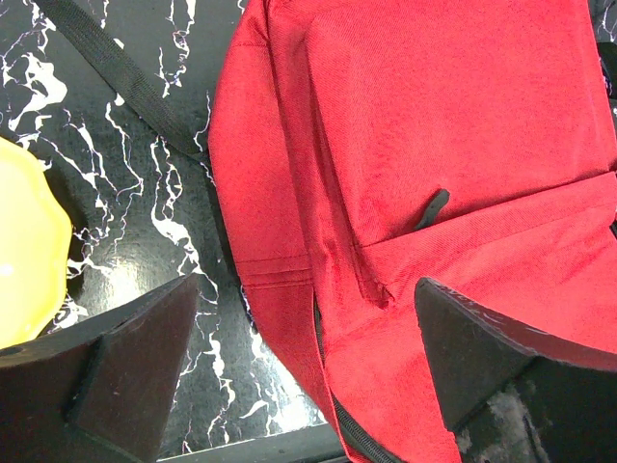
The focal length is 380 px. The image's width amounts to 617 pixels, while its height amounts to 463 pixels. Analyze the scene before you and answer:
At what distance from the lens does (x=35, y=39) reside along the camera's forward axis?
27.5 cm

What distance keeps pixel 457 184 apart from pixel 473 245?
0.138 feet

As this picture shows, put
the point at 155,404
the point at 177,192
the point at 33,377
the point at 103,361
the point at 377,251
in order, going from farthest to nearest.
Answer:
the point at 177,192 → the point at 377,251 → the point at 155,404 → the point at 103,361 → the point at 33,377

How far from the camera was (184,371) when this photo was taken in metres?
0.291

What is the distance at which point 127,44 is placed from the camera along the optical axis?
292 mm

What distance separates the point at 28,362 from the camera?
6.1 cm

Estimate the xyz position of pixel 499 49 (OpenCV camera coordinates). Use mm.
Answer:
(132, -129, 258)

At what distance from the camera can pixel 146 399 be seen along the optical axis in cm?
10.3

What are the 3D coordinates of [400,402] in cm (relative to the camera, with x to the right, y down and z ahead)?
(6.9, 12.8, 28.5)

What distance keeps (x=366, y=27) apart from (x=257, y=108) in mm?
86

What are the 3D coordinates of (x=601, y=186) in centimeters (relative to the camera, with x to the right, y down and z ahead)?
(22.3, -3.7, 28.5)

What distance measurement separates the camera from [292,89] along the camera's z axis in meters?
0.243

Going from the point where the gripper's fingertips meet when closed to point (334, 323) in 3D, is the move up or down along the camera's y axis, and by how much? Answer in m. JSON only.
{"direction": "down", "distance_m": 0.039}

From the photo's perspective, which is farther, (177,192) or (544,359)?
(177,192)

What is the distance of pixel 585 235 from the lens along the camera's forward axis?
0.979 feet

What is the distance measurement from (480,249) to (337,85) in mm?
144

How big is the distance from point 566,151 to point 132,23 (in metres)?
0.349

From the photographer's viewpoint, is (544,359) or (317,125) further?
(317,125)

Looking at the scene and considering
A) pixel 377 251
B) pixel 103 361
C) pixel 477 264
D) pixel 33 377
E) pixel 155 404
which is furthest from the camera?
pixel 477 264

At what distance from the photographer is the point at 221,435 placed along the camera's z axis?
296 mm

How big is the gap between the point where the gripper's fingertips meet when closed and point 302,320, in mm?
111

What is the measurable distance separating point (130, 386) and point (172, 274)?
0.208 metres

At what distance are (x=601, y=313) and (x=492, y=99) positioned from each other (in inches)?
8.50

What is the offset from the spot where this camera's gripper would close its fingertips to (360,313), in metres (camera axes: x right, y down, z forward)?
(0.035, 0.034, 0.103)

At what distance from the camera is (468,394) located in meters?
0.100

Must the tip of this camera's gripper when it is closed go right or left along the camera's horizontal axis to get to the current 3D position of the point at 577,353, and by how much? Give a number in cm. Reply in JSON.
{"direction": "right", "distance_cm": 5.5}

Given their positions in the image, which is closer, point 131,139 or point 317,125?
point 317,125
